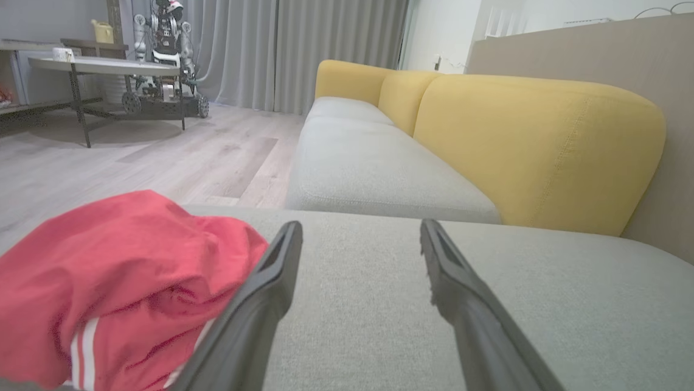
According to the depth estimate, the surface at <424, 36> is 2.47 metres from the camera.
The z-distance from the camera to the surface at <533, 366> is 0.06 metres.
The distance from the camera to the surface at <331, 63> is 2.55 metres.
